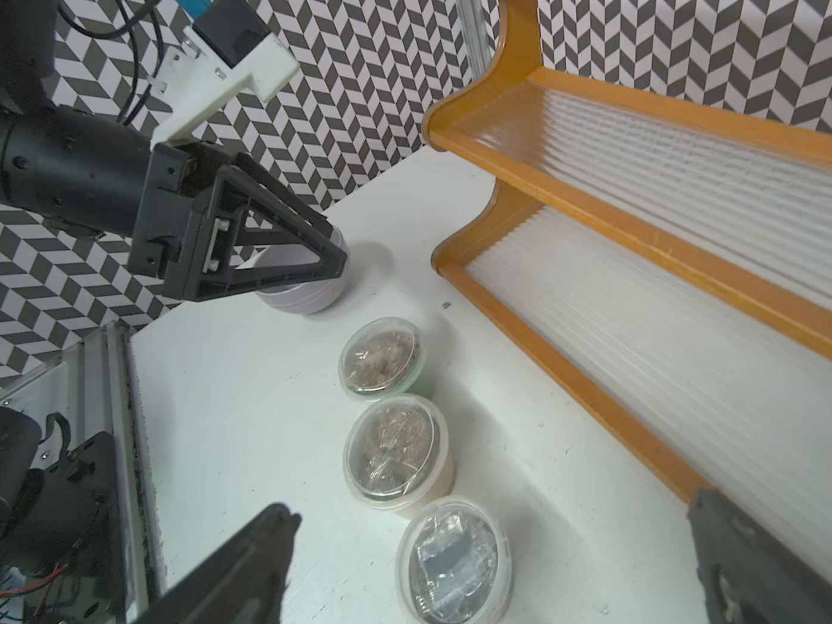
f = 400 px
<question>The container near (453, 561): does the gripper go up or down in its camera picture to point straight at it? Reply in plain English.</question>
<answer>Should be down.</answer>
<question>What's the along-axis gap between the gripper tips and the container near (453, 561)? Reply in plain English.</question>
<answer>It's 8.2 centimetres.</answer>
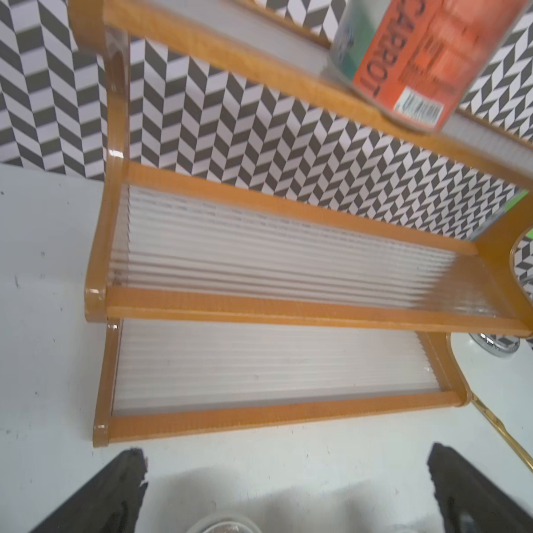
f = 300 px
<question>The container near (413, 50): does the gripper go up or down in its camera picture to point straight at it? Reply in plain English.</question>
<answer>Should be up.</answer>
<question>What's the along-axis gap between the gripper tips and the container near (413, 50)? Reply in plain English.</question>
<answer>It's 12.3 centimetres.</answer>
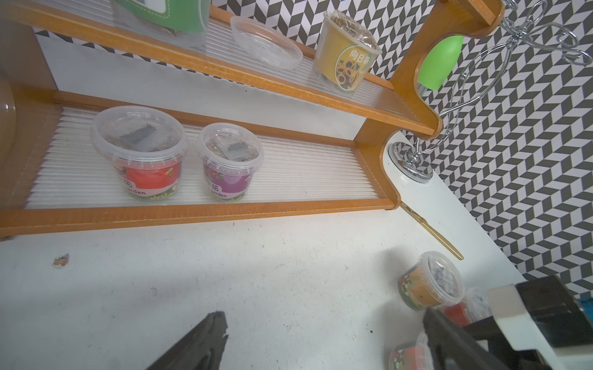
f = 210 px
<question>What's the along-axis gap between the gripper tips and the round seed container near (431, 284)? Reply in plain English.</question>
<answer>It's 13.5 centimetres.</answer>
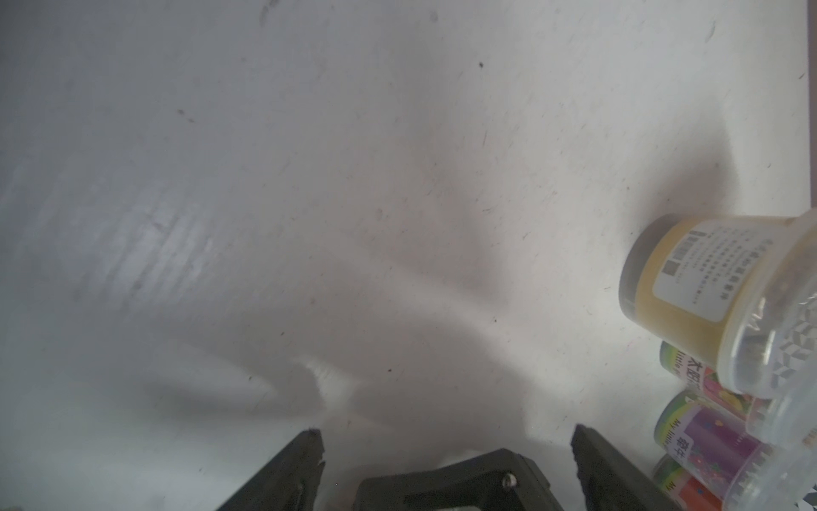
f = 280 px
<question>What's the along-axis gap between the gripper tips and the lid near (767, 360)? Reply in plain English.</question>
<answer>It's 2.6 centimetres.</answer>
